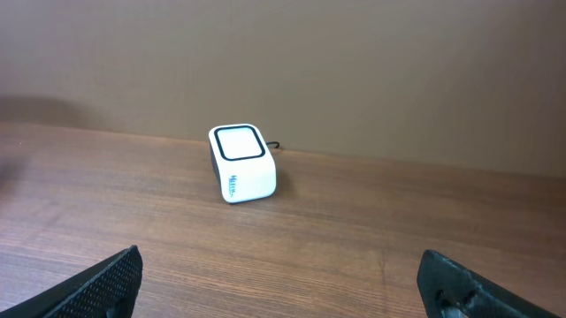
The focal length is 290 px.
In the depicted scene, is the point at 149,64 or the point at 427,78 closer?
the point at 427,78

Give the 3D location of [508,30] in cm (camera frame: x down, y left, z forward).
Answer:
(-21.5, -38.2, 47.6)

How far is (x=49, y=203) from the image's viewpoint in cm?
43.1

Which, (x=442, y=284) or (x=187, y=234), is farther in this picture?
(x=187, y=234)

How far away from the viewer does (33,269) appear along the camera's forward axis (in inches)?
12.53

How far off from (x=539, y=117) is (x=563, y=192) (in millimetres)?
145

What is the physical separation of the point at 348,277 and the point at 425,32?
434 mm

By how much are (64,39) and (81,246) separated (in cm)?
51.0

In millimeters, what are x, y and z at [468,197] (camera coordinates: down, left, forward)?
(67, -325, 491)

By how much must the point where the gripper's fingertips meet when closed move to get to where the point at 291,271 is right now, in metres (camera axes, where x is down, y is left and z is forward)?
(0.097, -0.013, 0.237)

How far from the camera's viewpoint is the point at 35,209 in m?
0.416

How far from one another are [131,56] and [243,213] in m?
0.441

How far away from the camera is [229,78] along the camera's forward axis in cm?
59.6

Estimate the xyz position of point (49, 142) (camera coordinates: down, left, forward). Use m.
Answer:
(-0.036, 0.514, 0.632)

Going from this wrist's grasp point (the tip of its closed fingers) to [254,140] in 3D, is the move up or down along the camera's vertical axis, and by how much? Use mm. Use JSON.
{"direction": "up", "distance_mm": 65}

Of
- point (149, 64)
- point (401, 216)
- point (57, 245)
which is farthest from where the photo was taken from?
point (149, 64)

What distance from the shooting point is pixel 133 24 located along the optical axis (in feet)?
1.902

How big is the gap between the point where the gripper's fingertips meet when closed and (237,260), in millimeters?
269

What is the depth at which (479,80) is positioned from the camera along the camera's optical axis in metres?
0.517

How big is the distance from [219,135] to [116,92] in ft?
1.129

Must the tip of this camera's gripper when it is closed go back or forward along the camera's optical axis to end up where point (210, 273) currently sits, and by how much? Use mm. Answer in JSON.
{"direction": "forward", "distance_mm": 230}

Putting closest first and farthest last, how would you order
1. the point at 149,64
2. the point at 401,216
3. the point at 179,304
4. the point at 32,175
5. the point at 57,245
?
the point at 179,304, the point at 57,245, the point at 401,216, the point at 32,175, the point at 149,64

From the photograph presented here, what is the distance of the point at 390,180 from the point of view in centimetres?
53.6

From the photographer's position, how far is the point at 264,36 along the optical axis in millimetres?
547

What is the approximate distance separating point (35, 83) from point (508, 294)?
2.996 ft

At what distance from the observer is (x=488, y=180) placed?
0.550m

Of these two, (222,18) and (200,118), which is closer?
(222,18)
